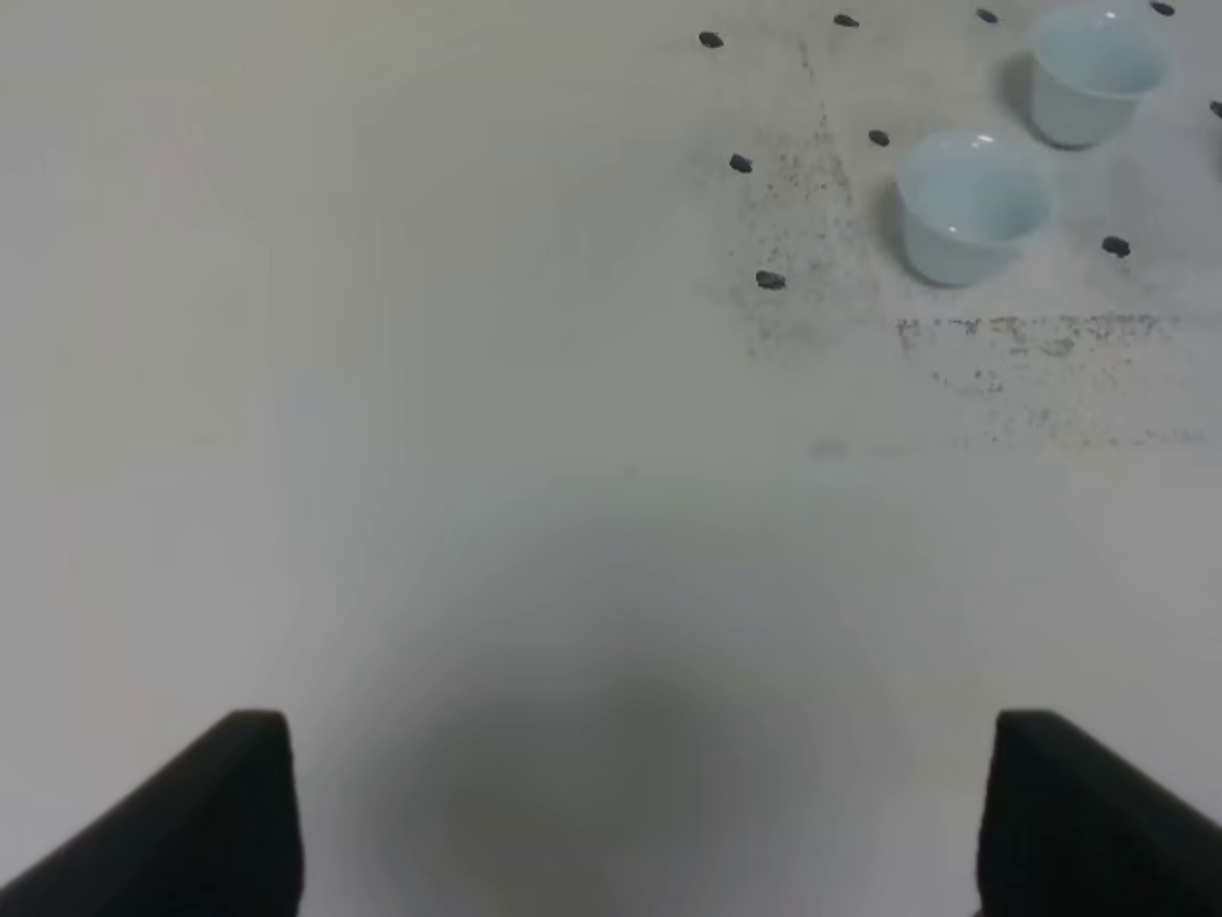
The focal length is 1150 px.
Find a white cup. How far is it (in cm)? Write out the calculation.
Pixel: (1098, 67)
Endpoints: (1032, 74), (1159, 83)
Apparent size = sqrt((1159 - 1032)^2 + (83 - 74)^2) = 127 px
Actual size: about 4.7 cm
Depth = focal length * actual size / apparent size = 1150 * 4.7 / 127 = 42.6 cm
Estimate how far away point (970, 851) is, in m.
0.11
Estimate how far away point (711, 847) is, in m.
0.31
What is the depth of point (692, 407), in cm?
39.3
